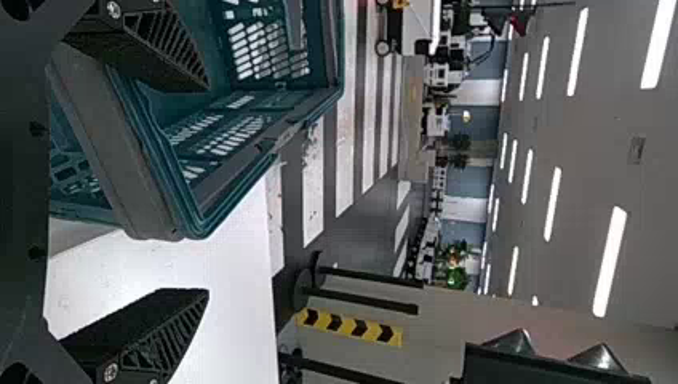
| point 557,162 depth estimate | 5.7 metres |
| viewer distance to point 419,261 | 9.3 metres |
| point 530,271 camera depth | 6.7 metres |
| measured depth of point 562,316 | 2.6 metres |
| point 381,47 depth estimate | 4.1 metres |
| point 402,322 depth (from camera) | 2.6 metres |
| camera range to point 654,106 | 3.1 metres |
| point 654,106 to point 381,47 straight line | 2.7 metres |
